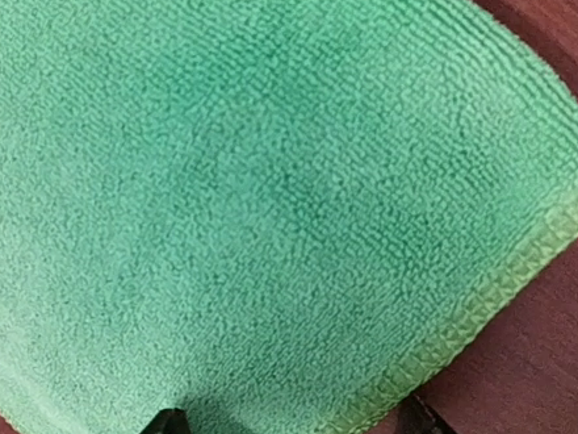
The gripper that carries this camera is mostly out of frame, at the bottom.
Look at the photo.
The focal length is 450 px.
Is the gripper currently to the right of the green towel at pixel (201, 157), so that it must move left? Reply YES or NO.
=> YES
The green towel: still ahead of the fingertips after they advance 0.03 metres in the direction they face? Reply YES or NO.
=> NO
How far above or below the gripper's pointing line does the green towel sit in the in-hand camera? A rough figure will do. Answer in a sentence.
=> The up/down move of the end effector in its own frame that lines it up with the green towel is 0.06 metres up.
